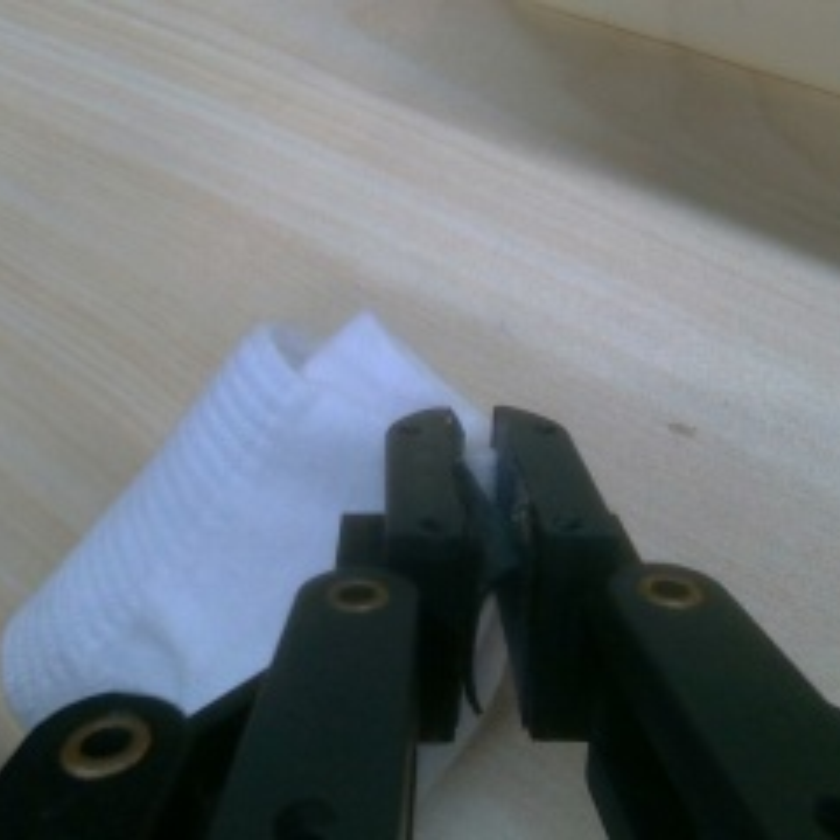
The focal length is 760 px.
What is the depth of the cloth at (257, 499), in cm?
10.1
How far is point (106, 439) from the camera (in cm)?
17.5
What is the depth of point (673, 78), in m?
0.149
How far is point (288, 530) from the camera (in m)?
0.093
